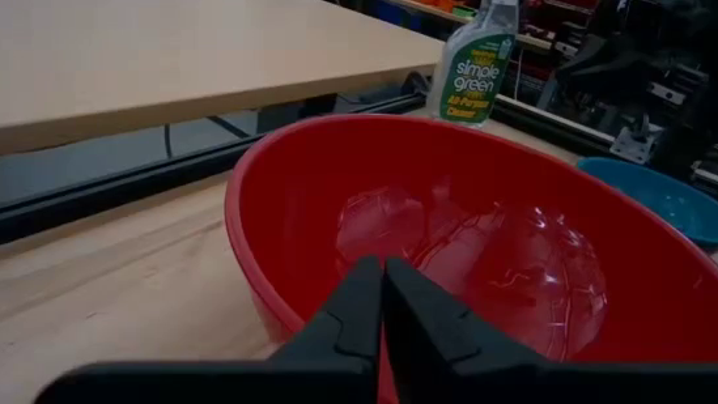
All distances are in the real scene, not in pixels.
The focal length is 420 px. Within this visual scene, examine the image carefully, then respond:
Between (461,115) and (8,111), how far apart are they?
21.64 inches

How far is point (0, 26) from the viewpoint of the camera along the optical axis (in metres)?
0.513

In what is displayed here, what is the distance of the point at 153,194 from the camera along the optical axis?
35.6cm

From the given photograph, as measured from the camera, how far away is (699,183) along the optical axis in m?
0.625

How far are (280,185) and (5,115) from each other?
0.895ft

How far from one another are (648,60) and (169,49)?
0.588 metres

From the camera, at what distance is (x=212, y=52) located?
603 millimetres

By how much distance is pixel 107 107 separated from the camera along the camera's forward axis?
0.394 m

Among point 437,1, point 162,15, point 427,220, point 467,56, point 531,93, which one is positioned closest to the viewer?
point 427,220

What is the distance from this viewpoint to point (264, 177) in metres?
0.226

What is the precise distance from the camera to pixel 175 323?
254 mm

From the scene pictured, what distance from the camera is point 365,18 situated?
115.2 cm

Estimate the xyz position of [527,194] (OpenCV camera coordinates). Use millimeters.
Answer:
(118, -5, 300)

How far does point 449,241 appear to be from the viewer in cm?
29.6

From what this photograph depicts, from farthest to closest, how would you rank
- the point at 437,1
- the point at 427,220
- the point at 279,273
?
1. the point at 437,1
2. the point at 427,220
3. the point at 279,273

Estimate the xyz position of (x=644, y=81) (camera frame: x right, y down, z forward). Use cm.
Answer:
(31.1, -13.1, 46.6)

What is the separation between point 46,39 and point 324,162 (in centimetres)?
46.5

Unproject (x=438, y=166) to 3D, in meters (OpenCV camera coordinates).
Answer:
(0.058, -0.026, 0.313)

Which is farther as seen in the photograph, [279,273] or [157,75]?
[157,75]

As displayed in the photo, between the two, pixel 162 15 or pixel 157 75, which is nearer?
pixel 157 75

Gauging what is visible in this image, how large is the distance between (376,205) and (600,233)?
145mm

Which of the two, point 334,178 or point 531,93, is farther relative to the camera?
point 531,93

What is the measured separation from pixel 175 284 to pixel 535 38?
2933 mm
